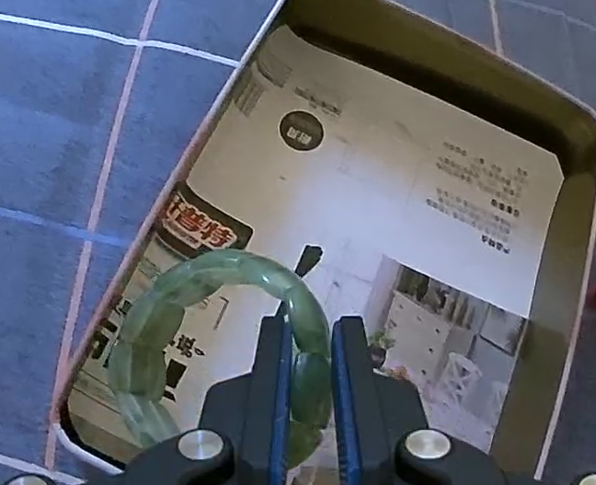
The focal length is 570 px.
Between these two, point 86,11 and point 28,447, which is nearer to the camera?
point 28,447

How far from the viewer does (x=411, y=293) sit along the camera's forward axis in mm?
224

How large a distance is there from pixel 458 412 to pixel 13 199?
0.194m

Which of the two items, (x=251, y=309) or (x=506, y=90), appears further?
(x=506, y=90)

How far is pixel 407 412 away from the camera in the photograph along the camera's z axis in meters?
0.093

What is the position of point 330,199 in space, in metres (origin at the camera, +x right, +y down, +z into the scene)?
(0.013, -0.018, 0.230)

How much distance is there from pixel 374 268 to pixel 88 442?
0.415 feet

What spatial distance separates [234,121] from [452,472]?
0.584 feet

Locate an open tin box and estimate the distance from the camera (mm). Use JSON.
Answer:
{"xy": [563, 282], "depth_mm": 208}

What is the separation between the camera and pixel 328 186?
0.760 feet

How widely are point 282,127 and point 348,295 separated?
75 millimetres

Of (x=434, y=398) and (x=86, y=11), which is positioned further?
(x=86, y=11)

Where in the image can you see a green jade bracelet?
(209, 282)

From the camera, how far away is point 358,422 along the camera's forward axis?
8.7cm

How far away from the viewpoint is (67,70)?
0.224 meters

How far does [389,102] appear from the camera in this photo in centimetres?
24.8

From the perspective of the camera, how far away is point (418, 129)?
0.812 feet

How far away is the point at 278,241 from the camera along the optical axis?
0.720 ft

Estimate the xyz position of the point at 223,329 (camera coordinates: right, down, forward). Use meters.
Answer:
(-0.027, 0.032, 0.203)
